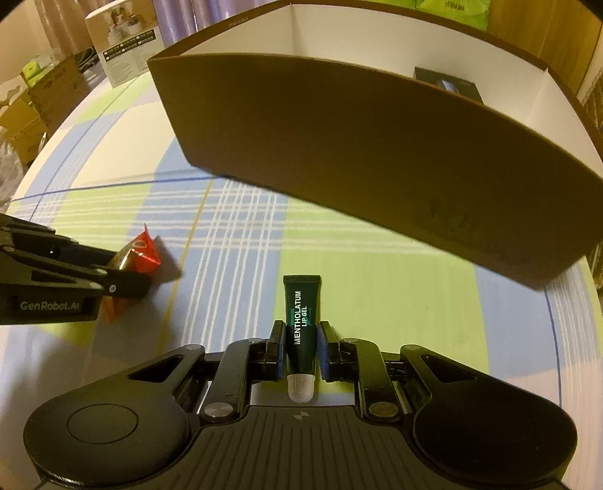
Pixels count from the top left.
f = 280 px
Operator: Guess how far the spot at pixel (372, 267) is from the lens. In m, please.
Robot: 0.193
Operator: distance from camera to the dark green lip gel tube near (302, 313) (m)?
Robot: 0.153
Operator: How far away does the big brown box near (358, 158) sit from the point where this was shot (m)?
Robot: 0.161
